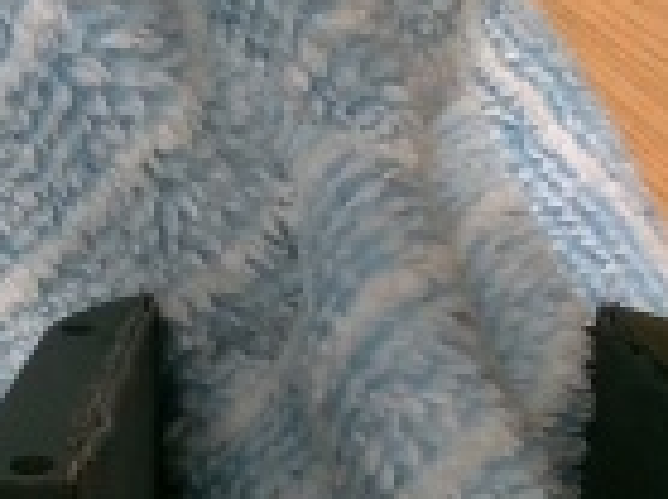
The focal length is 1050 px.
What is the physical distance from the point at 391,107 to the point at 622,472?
0.041m

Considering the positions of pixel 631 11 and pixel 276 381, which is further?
pixel 631 11

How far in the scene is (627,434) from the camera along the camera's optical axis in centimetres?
8.8

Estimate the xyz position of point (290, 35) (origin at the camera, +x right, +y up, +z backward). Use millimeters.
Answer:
(-4, 21, -104)

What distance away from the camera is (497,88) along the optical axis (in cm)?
12.2

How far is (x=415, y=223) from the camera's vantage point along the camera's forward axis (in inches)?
3.90

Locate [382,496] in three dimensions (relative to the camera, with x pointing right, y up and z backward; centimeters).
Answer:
(0.4, -2.1, -8.6)

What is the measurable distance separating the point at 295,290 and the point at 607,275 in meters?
0.032

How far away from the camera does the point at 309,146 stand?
0.102 metres

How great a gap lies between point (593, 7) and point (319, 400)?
101 mm

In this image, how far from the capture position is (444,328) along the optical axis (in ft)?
0.310

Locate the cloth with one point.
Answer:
(377, 477)

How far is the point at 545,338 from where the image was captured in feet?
0.324

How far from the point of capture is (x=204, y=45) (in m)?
0.106

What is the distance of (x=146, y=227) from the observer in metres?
0.104

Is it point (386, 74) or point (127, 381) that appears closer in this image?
point (127, 381)
